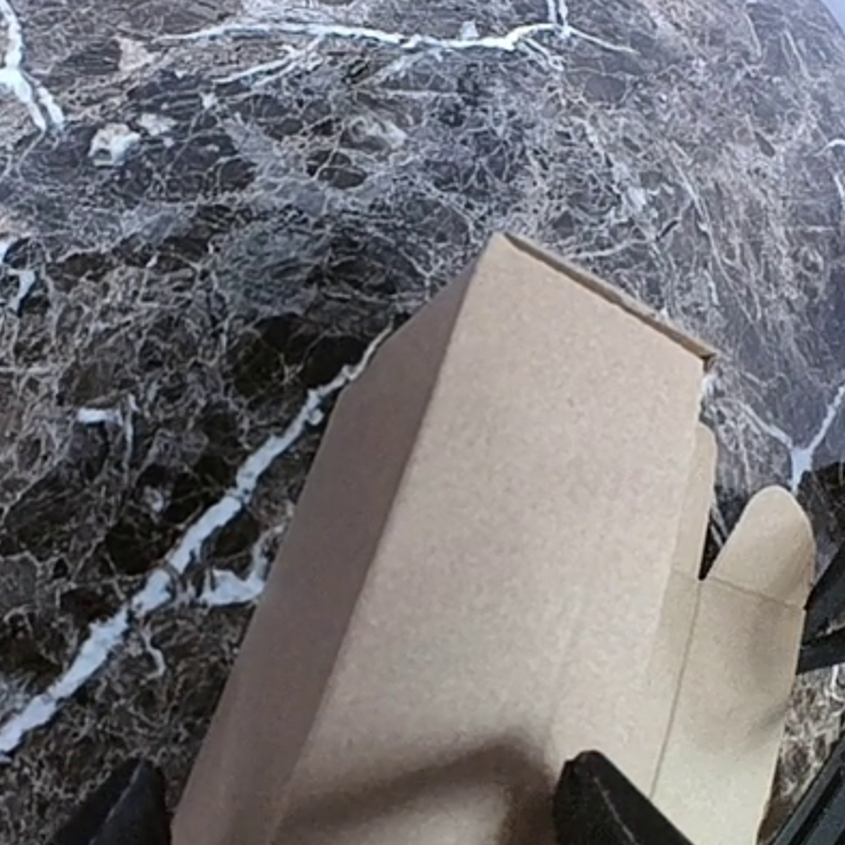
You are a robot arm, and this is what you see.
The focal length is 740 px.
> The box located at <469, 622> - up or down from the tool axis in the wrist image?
up
